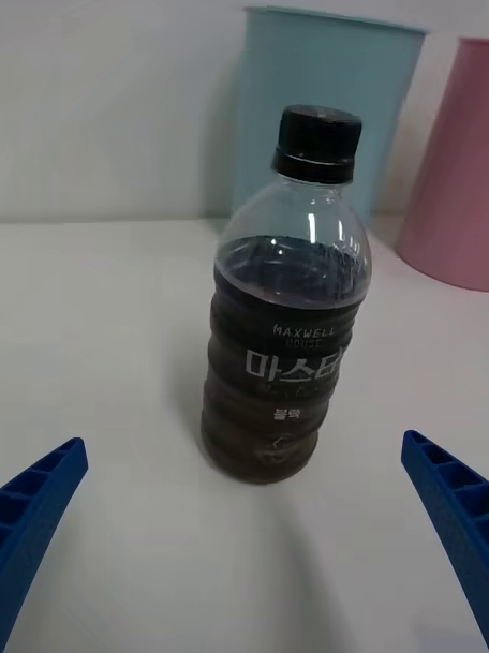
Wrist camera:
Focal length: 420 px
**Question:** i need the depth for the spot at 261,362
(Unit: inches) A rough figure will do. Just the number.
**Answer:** 7

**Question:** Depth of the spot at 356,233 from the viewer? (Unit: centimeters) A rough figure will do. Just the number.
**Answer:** 17

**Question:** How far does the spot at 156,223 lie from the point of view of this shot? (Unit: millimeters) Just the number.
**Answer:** 513

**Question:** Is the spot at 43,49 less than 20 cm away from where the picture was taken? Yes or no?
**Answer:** No

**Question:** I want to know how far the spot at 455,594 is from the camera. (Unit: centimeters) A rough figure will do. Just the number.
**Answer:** 19

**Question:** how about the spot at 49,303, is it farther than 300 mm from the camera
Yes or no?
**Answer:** Yes

